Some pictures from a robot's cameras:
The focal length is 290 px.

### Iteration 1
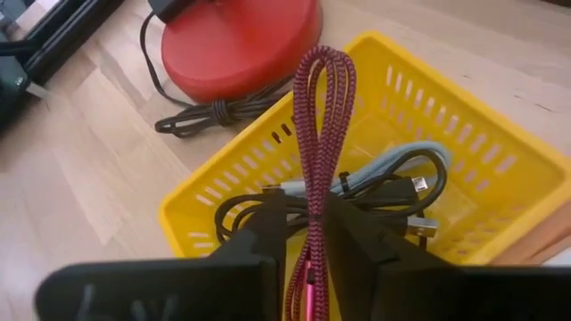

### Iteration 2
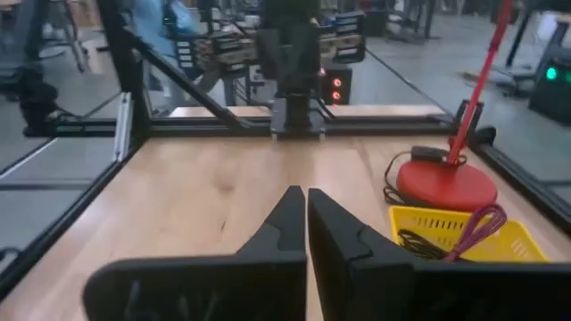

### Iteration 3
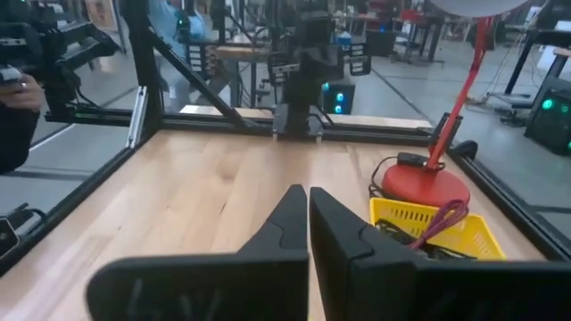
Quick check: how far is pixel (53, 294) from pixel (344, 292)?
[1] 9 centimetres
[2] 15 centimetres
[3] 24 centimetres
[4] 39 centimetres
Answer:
4
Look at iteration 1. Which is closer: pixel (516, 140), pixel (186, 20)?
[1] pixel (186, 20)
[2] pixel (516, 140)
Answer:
2
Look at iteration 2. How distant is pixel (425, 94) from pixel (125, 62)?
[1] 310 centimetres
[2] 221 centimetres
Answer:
1
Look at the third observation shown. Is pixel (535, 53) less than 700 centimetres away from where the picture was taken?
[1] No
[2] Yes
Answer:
2
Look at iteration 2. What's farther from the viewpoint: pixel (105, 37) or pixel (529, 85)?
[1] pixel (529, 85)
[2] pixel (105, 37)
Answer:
1
